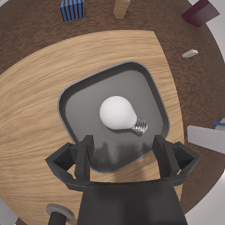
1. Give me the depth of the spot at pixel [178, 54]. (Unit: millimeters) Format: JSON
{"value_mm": 1164}
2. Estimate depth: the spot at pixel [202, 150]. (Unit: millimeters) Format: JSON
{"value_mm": 1347}
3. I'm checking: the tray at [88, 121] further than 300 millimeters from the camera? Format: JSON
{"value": false}
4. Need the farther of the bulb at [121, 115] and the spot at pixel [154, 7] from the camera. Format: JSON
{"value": "spot at pixel [154, 7]"}
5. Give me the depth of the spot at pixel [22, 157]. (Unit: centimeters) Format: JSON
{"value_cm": 16.5}
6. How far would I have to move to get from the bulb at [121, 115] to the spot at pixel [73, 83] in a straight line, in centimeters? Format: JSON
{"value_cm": 9.7}
